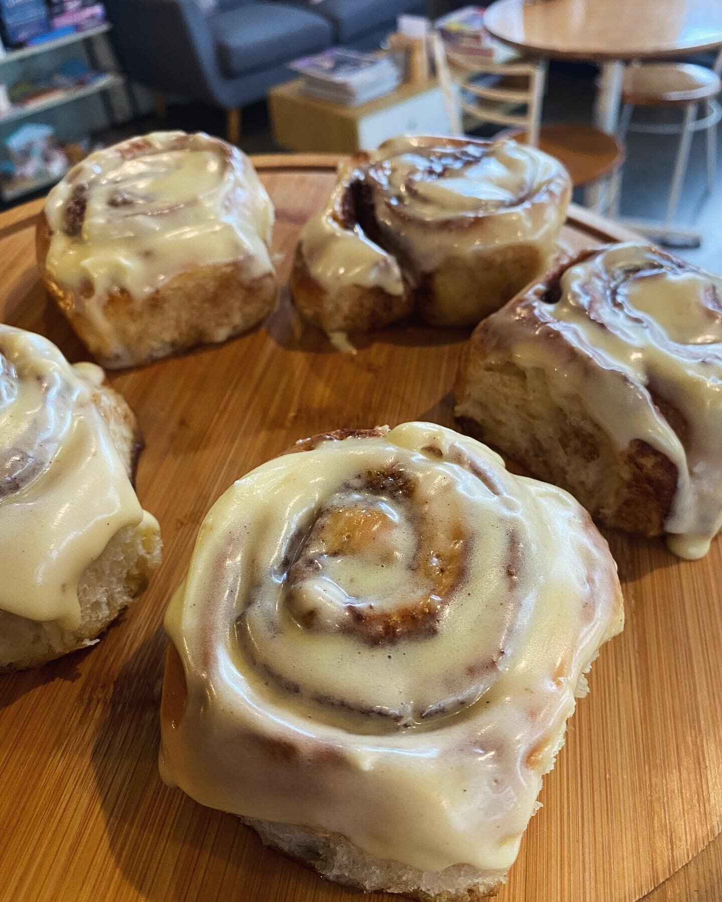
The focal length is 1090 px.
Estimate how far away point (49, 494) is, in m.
0.27
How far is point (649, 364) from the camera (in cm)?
28.8
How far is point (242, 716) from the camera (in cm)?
24.7
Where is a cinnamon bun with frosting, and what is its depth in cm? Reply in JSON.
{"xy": [383, 654], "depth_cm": 25.2}
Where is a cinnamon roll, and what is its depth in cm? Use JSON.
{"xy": [428, 232], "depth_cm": 32.8}
